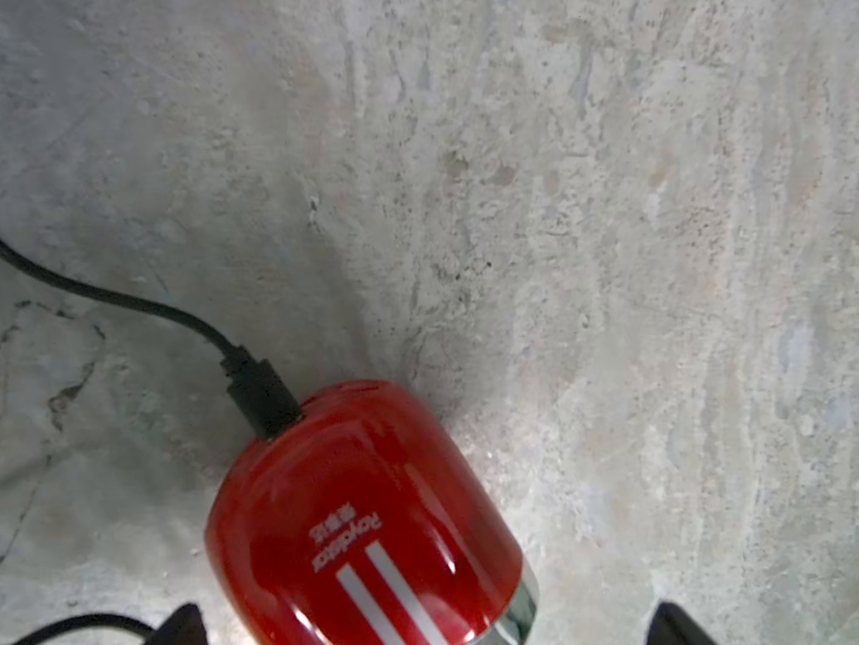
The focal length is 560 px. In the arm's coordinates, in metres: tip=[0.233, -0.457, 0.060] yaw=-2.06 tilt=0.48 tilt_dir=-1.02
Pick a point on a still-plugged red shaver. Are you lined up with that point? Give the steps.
Still-plugged red shaver: at (364, 569)
Spot straight below the gripper: (409, 577)
Offset right in the image ≈ -0.008 m
Offset up in the image ≈ 0.002 m
Image right, in the arm's axes = (cos(yaw), sin(yaw)) = (cos(-2.06), sin(-2.06)) = (-0.470, -0.883)
Image up, in the arm's axes = (-sin(yaw), cos(yaw)) = (0.883, -0.470)
Move = offset right * image right + offset up * image up = -0.008 * (-0.470, -0.883) + 0.002 * (0.883, -0.470) = (0.006, 0.006) m
Target = tip + move = (0.233, -0.457) + (0.006, 0.006) = (0.239, -0.451) m
Length of the move = sqrt(0.006^2 + 0.006^2) = 0.008 m
Lined up (within 0.02 m)? 0.008 < 0.02, so yes
